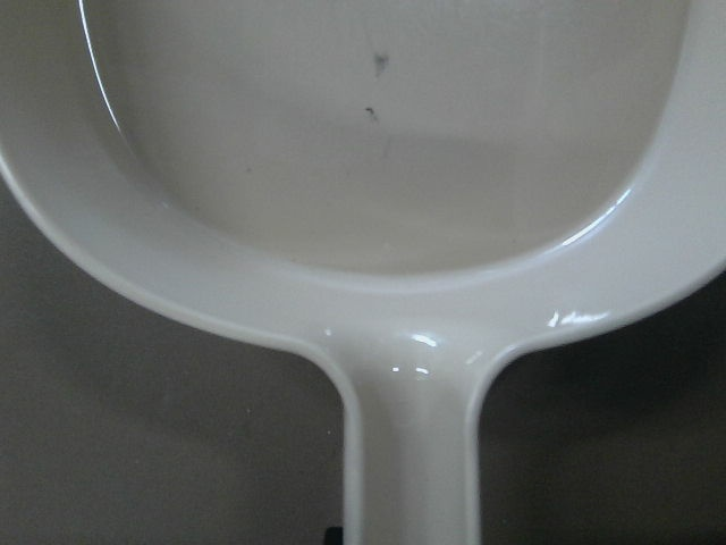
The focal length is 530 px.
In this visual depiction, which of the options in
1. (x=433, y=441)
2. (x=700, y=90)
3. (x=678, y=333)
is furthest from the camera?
(x=678, y=333)

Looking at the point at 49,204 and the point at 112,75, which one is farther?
the point at 112,75

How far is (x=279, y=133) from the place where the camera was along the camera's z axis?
0.179m

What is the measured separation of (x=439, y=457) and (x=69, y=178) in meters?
0.133

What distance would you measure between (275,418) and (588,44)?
16.6 centimetres

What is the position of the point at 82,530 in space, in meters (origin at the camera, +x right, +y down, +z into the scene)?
(-0.100, 0.091, 0.187)

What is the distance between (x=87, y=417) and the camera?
0.188m

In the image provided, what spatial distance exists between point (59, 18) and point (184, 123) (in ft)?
0.163

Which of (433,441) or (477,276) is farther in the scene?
(477,276)

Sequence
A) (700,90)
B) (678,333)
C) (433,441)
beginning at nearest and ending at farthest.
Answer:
(433,441) < (700,90) < (678,333)

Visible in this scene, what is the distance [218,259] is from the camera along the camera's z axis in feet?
0.554

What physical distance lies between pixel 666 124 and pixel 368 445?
0.142 meters

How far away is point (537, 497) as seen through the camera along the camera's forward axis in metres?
0.185

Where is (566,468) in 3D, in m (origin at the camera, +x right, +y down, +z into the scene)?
(0.072, 0.068, 0.186)

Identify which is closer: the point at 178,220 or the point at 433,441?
the point at 433,441

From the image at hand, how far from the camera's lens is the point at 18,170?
0.146m

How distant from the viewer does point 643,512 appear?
18.5 cm

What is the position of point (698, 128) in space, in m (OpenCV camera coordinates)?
(0.105, -0.046, 0.166)

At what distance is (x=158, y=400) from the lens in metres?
0.187

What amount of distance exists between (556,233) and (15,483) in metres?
0.208

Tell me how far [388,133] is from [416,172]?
0.63 inches

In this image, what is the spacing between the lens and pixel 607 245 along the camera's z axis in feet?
0.553

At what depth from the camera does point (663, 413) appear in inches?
7.40
